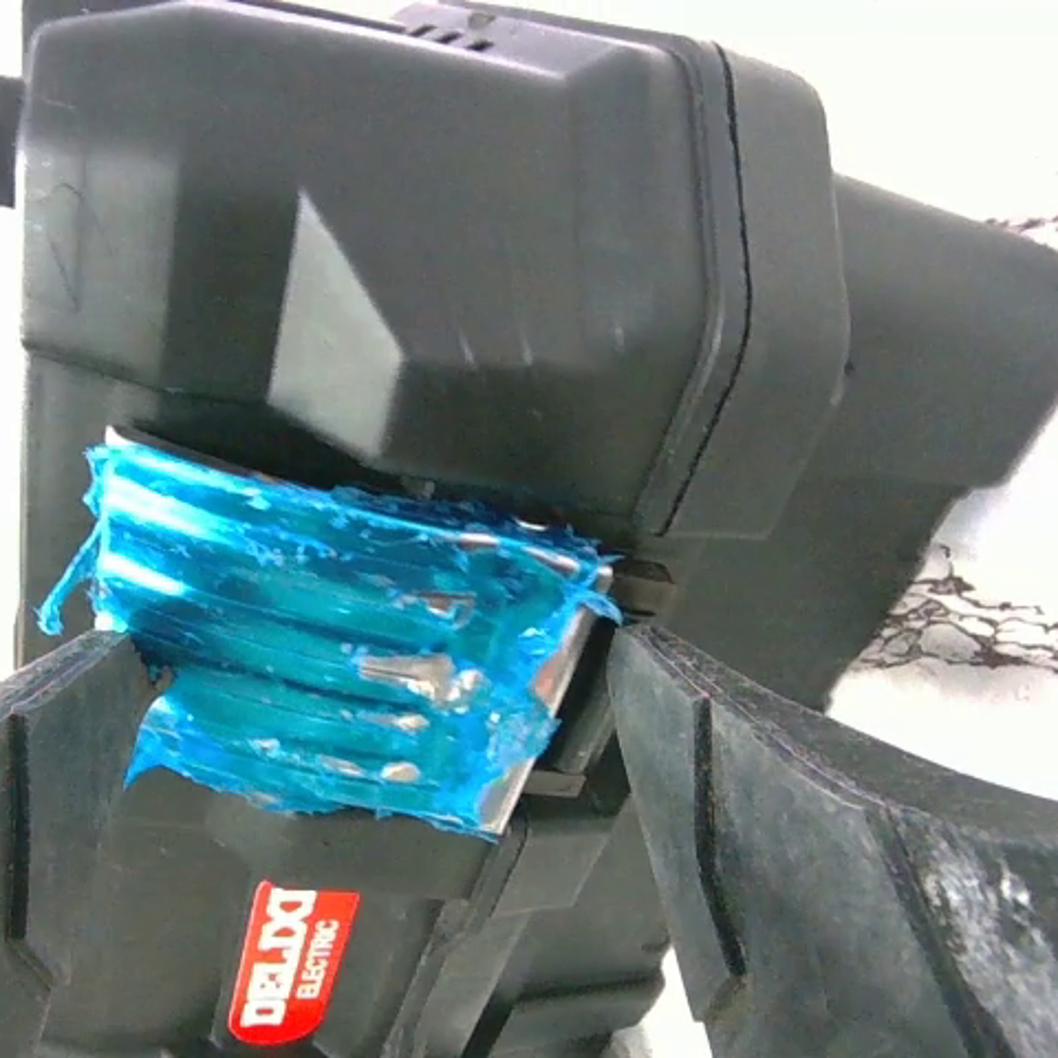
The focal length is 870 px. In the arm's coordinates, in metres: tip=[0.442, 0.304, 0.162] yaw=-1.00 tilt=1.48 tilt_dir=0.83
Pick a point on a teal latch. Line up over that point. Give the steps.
Teal latch: at (349, 629)
Going straight down, the gripper lands at: (373, 648)
Error right in the image: about 0.001 m
Error up in the image: about 0.002 m
Image right, in the arm's axes = (cos(yaw), sin(yaw)) = (cos(-1.00), sin(-1.00)) = (0.540, -0.841)
Image up, in the arm's axes = (-sin(yaw), cos(yaw)) = (0.841, 0.540)
Move = error right * image right + error up * image up = 0.001 * (0.540, -0.841) + 0.002 * (0.841, 0.540) = (0.002, 0.000) m
Goal = tip + move = (0.442, 0.304) + (0.002, 0.000) = (0.444, 0.304) m
Length of the move = sqrt(0.002^2 + 0.000^2) = 0.002 m
Lined up already (within 0.02 m)? 0.002 < 0.02, so yes
